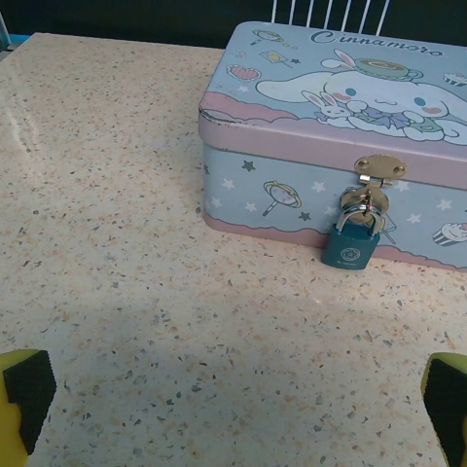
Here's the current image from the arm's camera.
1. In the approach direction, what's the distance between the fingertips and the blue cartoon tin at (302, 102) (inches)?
About 5.0 in.
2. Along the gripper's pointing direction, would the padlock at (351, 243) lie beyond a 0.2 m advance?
no
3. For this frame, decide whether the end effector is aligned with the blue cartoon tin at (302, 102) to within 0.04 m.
no
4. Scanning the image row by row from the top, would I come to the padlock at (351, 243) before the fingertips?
Yes.
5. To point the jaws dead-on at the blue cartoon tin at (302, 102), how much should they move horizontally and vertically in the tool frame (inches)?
1.2 in to the right; 1.8 in up.
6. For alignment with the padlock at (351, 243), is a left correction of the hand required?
no
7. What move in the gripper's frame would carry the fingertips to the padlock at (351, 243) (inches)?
2.4 in to the right; 0.8 in down; 4.2 in forward.
